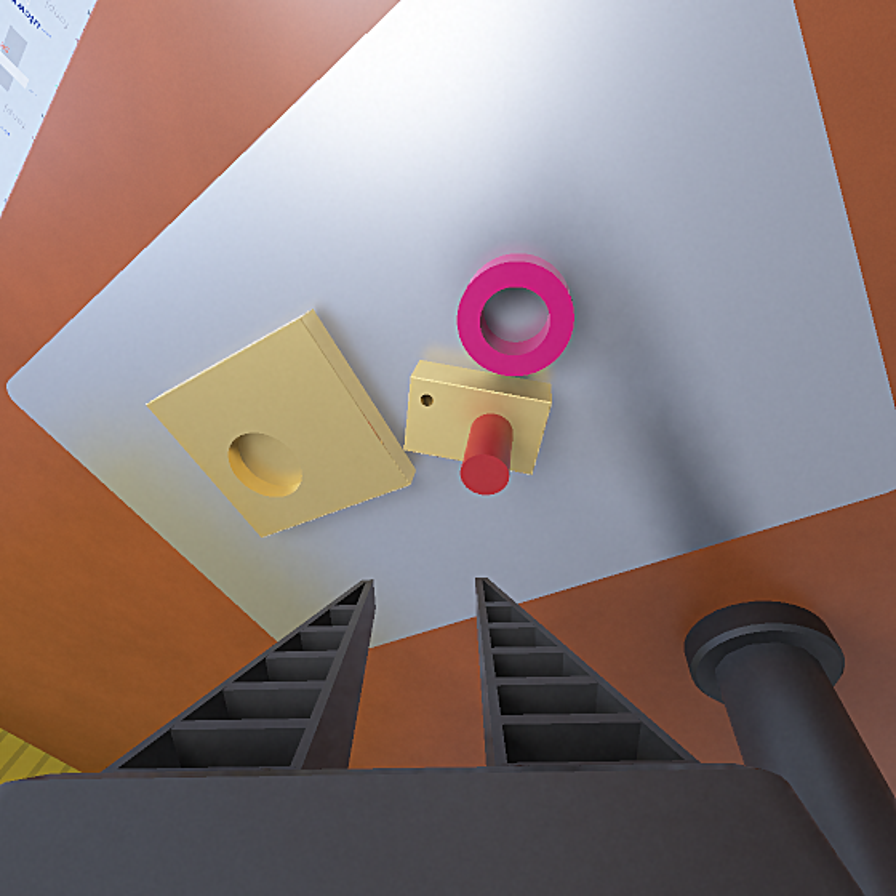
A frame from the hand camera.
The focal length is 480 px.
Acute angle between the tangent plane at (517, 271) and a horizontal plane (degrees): 1 degree
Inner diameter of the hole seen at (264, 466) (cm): 4.7 cm
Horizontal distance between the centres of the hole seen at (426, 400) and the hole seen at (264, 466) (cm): 11.7 cm
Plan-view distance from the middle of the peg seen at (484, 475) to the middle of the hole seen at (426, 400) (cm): 3.7 cm
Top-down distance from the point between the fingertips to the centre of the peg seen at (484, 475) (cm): 1.7 cm
